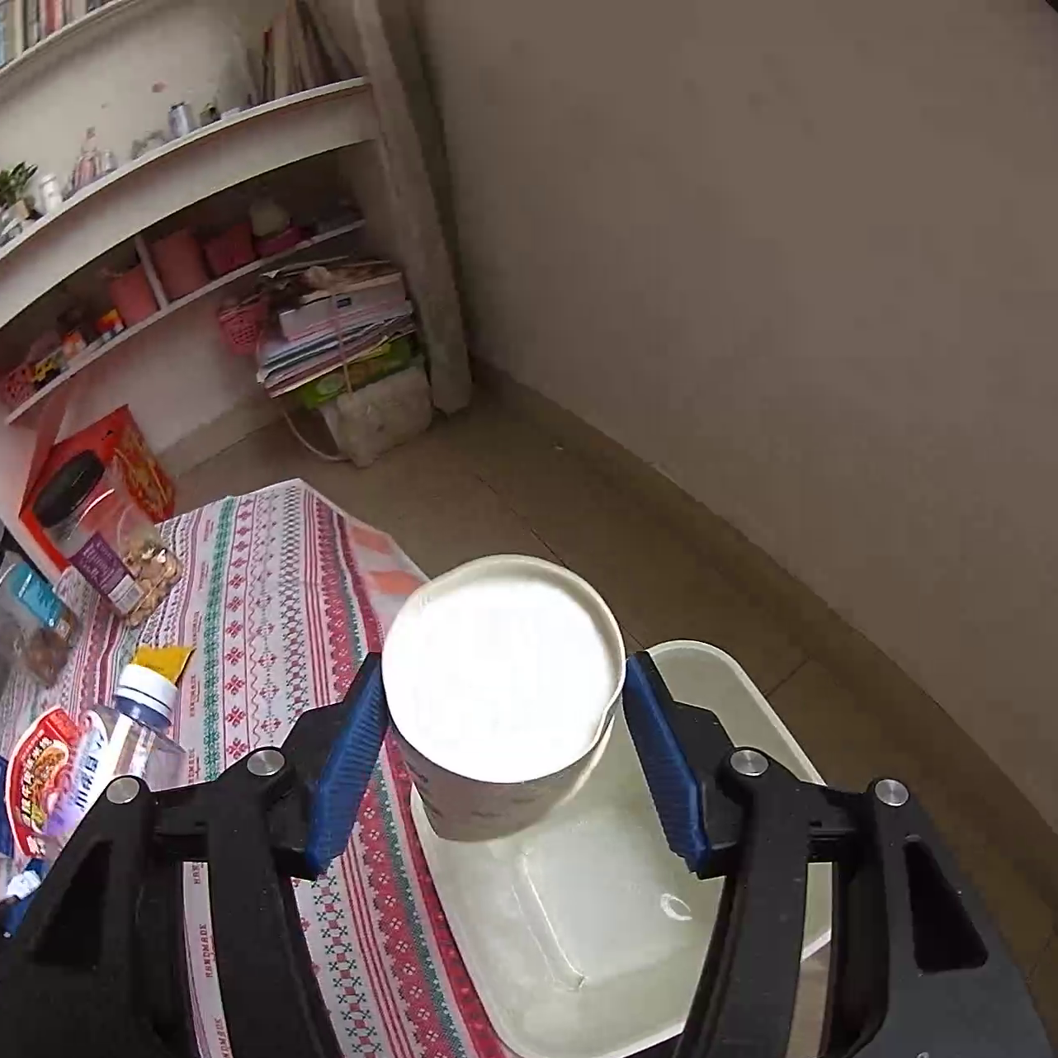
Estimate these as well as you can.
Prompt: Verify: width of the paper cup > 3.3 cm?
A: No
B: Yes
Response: B: Yes

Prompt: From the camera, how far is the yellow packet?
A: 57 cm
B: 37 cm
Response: B: 37 cm

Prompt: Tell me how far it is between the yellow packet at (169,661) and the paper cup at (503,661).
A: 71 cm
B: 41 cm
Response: B: 41 cm

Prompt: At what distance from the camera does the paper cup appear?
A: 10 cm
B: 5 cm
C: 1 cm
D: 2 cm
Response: A: 10 cm

